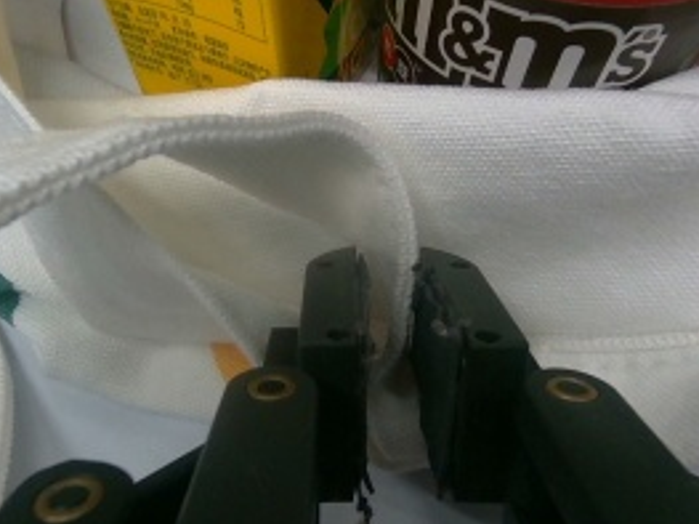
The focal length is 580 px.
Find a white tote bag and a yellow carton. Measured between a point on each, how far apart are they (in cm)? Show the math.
White tote bag: pixel (668, 214), depth ≈ 10.4 cm
Yellow carton: pixel (229, 19), depth ≈ 10.7 cm
Gap in the image plane ≈ 8.7 cm
Depth gap = 10.7 - 10.4 = 0.3 cm
Total distance = √(gap in the image plane² + depth gap²) = √(8.7² + 0.3²) = 8.7 cm
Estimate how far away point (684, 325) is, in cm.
9.8
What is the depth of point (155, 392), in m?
0.12
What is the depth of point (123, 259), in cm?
9.3
